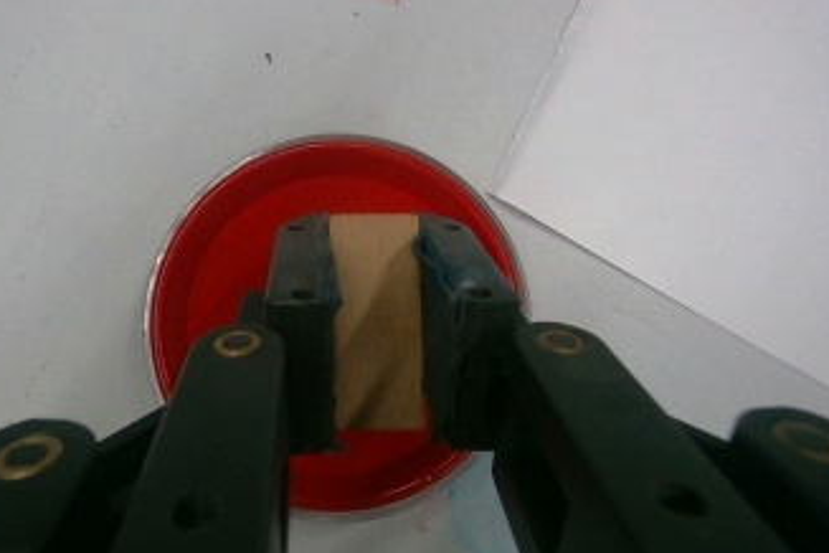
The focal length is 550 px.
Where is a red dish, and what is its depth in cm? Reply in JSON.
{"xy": [224, 277], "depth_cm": 11.6}
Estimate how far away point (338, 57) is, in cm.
13.5
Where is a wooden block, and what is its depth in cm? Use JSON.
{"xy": [379, 325], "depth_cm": 9.8}
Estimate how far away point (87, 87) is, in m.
0.14
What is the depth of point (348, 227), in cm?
9.9
